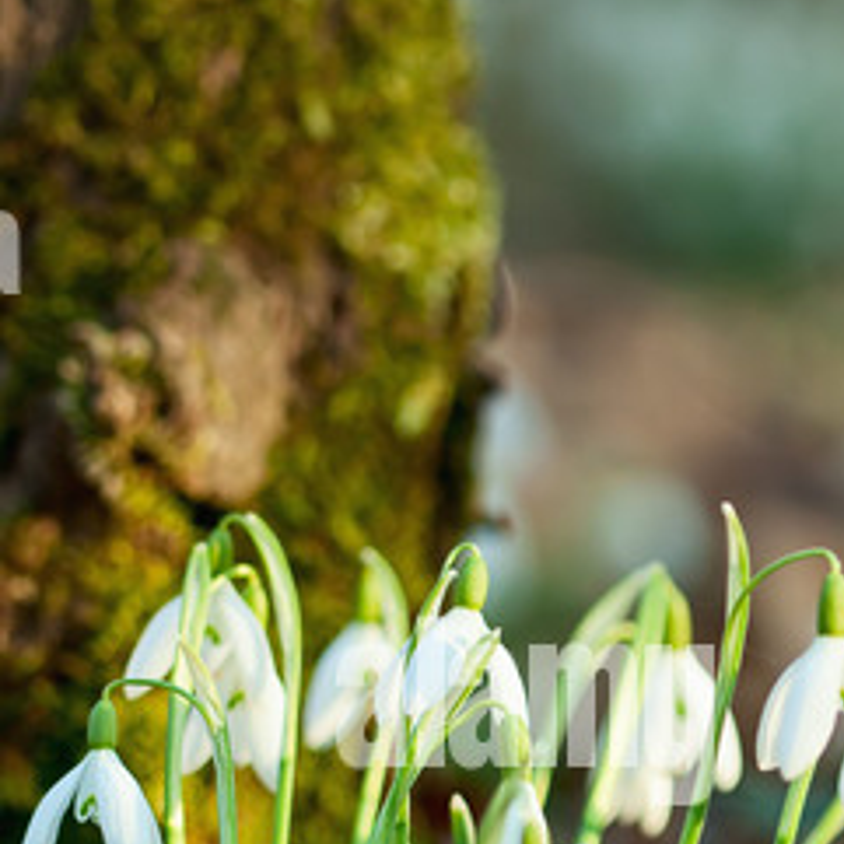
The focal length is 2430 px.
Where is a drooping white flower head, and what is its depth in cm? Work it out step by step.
Position in the image: (828, 698)
Endpoints: (810, 768), (835, 572)
Size in the image = √((835 - 810)² + (768 - 572)²) = 198 px
True size ≈ 3.0 cm
Depth = focal length × true size / size in the image = 2430 × 3.0 / 198 = 36.8 cm
